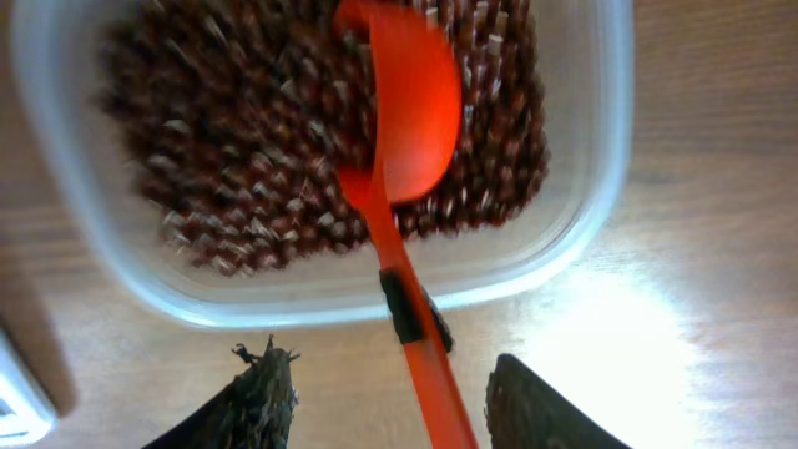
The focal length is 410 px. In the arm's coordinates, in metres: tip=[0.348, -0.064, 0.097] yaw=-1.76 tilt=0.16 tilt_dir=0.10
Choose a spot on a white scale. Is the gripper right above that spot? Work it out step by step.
White scale: pixel (29, 417)
Going straight down, the gripper lands at: (406, 236)
Offset right in the picture ≈ -0.213 m
Offset up in the picture ≈ -0.109 m
Picture right, in the arm's axes = (cos(yaw), sin(yaw)) = (cos(-1.76), sin(-1.76)) = (-0.188, -0.982)
Picture up, in the arm's axes = (-sin(yaw), cos(yaw)) = (0.982, -0.188)
Move = offset right × picture right + offset up × picture up = -0.213 × (-0.188, -0.982) + (-0.109) × (0.982, -0.188) = (-0.067, 0.230) m
Target = tip + move = (0.348, -0.064) + (-0.067, 0.230) = (0.281, 0.166) m
Length of the move = √((-0.067)² + 0.230²) = 0.240 m
Lined up (within 0.02 m)? 0.240 ≥ 0.02, so no
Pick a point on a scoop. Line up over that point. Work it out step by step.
Scoop: pixel (417, 79)
Going straight down, the gripper lands at: (406, 236)
Offset right in the picture ≈ 0.004 m
Offset up in the picture ≈ 0.068 m
Picture right, in the arm's axes = (cos(yaw), sin(yaw)) = (cos(-1.76), sin(-1.76)) = (-0.188, -0.982)
Picture up, in the arm's axes = (-sin(yaw), cos(yaw)) = (0.982, -0.188)
Move = offset right × picture right + offset up × picture up = 0.004 × (-0.188, -0.982) + 0.068 × (0.982, -0.188) = (0.066, -0.017) m
Target = tip + move = (0.348, -0.064) + (0.066, -0.017) = (0.414, -0.081) m
Length of the move = √(0.066² + (-0.017)²) = 0.068 m
Lined up to begin with (within 0.02 m)? 0.068 ≥ 0.02, so no
